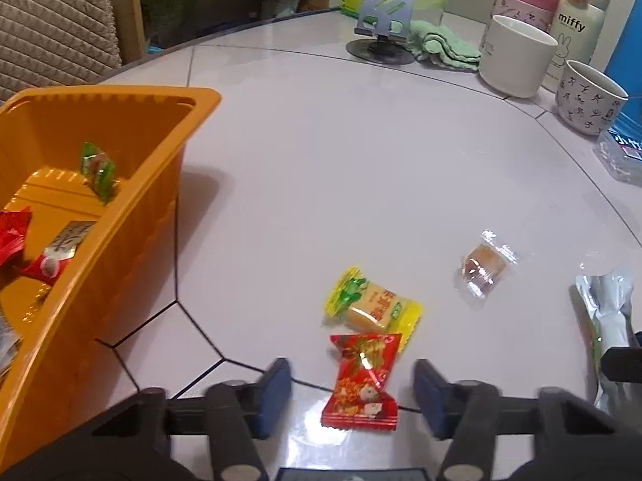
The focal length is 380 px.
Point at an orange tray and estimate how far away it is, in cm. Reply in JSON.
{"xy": [126, 120], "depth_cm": 20.7}
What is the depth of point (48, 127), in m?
0.212
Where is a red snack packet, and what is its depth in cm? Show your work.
Position in the image: (358, 402)
Opposite edges: (359, 428), (362, 334)
Size in the image = √((362 − 359)² + (428 − 334)²) = 94 px
Physical size ≈ 4.3 cm
Depth = focal length × physical size ÷ size in the image = 380 × 4.3 ÷ 94 = 17.4 cm
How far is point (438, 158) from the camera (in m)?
0.293
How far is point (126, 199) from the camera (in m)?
0.140
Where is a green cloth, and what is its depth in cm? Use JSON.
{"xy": [431, 42], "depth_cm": 38.7}
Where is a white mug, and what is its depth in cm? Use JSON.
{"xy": [516, 52], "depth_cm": 34.2}
